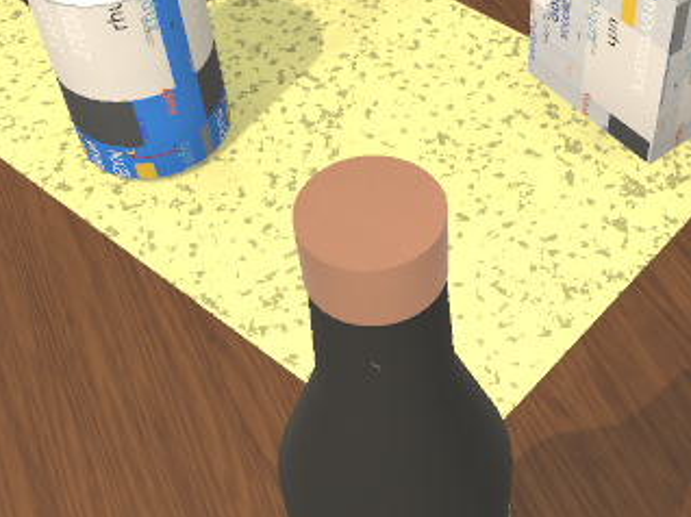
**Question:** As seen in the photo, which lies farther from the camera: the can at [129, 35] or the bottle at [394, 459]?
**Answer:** the can

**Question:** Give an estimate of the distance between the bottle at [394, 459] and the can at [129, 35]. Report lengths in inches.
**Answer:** 11.3 inches

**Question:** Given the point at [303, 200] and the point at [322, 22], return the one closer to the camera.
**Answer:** the point at [303, 200]

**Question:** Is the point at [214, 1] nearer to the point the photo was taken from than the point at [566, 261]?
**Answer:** no

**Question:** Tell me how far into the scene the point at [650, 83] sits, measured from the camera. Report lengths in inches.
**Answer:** 19.8 inches

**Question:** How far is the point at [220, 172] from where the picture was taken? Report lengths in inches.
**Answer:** 21.9 inches

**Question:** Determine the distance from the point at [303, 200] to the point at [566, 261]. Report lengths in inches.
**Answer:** 11.8 inches

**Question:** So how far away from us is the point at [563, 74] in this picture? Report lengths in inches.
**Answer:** 22.0 inches

